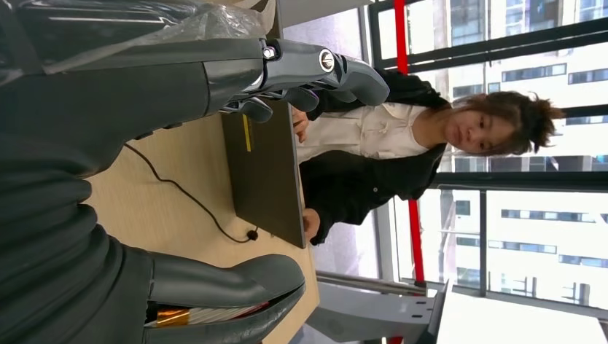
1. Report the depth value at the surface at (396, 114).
0.894 metres
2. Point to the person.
(373, 145)
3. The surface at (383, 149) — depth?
0.905 metres
